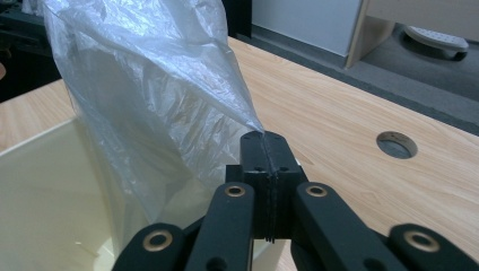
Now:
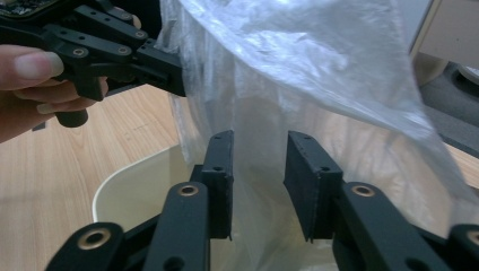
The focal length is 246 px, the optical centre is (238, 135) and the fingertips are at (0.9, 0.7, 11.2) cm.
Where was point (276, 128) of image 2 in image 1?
[139, 81]
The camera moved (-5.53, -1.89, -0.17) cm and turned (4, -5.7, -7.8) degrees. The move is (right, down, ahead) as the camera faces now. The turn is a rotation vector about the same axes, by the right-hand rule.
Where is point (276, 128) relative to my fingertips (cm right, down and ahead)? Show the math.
Same point in image 1: (139, 81)
Lens distortion: small
Corrected for the turn = (139, 81) rotated by (-4, 5.7, 7.8) degrees = (174, 89)
Shift in x = 174 - 276 = -102 px
Pixels from centre = 174 - 238 = -64 px
Depth = (focal length × move right - pixels from centre × move ahead) / shift = (246 × (-5.53) - (-64) × (-0.17)) / (-102) = (-1360.38 - 10.88) / (-102) = -1371.26 / (-102) = 13.4 cm
Right of the camera = (x - centre x) × depth / focal length = (276 - 238) × 13.4 / 246 = 2.1 cm
Down from the camera = (y - centre y) × depth / focal length = (128 - 135) × 13.4 / 246 = -0.4 cm
Offset = (right, down, depth) - fingertips = (2.1, -0.4, 13.4) - (0.9, 0.7, 11.2) = (1.2, -1.1, 2.2) cm
Between the fingers? no
